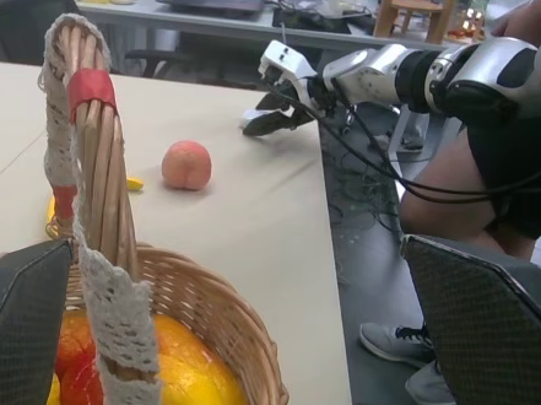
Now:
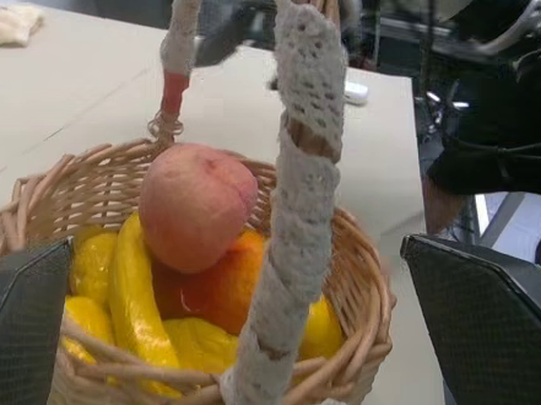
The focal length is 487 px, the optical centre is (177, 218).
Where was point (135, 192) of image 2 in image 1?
hidden
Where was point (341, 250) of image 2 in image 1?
[240, 334]
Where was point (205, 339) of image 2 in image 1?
out of view
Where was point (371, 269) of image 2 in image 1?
[264, 360]
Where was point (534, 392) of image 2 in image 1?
on the gripper
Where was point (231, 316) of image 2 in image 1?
out of view
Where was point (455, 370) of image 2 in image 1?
on the gripper
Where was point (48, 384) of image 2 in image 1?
on the gripper
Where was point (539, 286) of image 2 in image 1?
on the gripper
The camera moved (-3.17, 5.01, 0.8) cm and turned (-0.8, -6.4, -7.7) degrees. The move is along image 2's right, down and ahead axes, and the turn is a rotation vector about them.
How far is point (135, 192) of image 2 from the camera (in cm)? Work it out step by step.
In image 1: hidden, so can't triangulate
Estimated depth ≈ 31.6 cm
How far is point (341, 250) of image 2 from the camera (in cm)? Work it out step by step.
In image 1: (240, 334)
Lens distortion: small
Corrected for the turn = (240, 334) rotated by (0.8, 6.4, 7.7) degrees = (280, 340)
Disparity in y = 340 - 250 = 90 px
Pixels from centre = 340 - 218 = 122 px
Depth = (focal length · move down - pixels from centre · move ahead) / disparity = (487 · 5.01 - 122 · 0.8) / 90 = (2439.87 - 97.6) / 90 = 2342.27 / 90 = 26.0 cm
